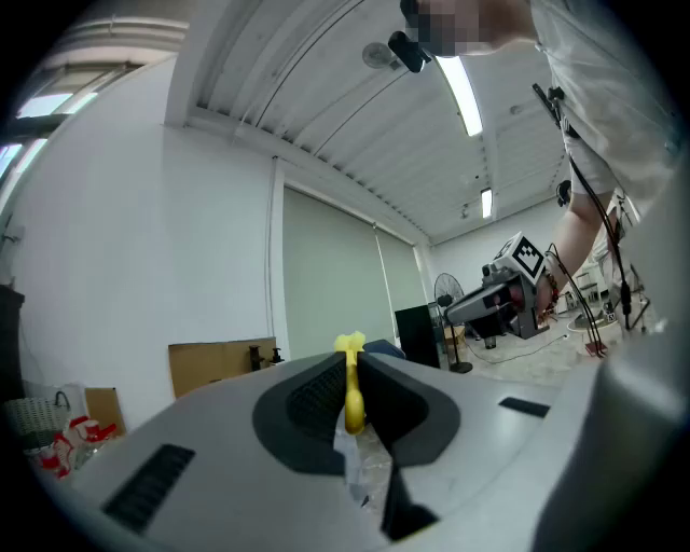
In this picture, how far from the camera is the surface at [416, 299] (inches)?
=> 133.3 inches
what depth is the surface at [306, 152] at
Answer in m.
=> 1.688 meters
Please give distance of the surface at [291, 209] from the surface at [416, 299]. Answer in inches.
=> 118.5 inches
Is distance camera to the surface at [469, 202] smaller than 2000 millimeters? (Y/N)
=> N
